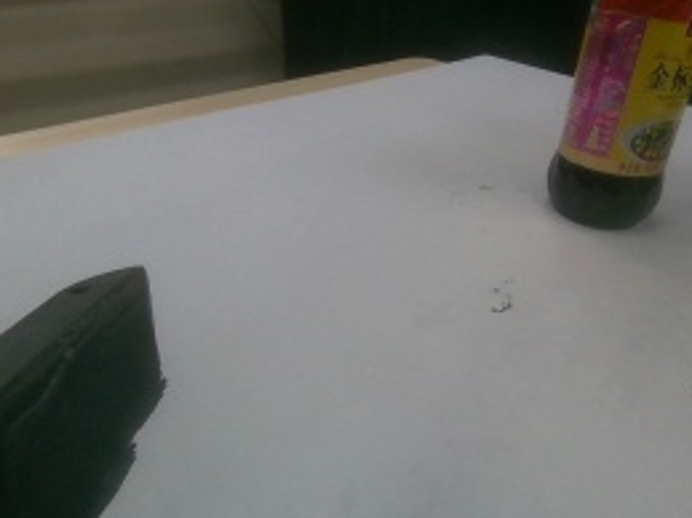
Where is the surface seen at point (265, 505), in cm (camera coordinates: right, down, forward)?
(-2.4, 7.4, 17.5)

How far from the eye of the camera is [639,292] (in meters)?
0.278

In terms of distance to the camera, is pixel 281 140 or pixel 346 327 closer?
pixel 346 327

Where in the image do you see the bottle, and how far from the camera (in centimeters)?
(629, 102), 29.4 centimeters

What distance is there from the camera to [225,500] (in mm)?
176

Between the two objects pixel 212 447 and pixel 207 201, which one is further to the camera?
pixel 207 201

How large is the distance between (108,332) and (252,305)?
0.184 metres

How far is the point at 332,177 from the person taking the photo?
0.378 m

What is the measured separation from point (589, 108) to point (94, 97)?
1490mm

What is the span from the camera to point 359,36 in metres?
1.369

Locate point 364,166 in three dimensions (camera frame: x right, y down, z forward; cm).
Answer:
(1.3, -6.3, 39.4)

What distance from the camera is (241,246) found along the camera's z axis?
0.301 metres

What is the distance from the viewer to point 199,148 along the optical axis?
16.03 inches

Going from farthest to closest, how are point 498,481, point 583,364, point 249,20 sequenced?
point 249,20 > point 583,364 > point 498,481

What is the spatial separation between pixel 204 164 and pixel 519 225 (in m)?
0.206

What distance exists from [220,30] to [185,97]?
0.224 meters

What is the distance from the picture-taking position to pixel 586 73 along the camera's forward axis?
305mm

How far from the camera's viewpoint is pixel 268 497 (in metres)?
0.178
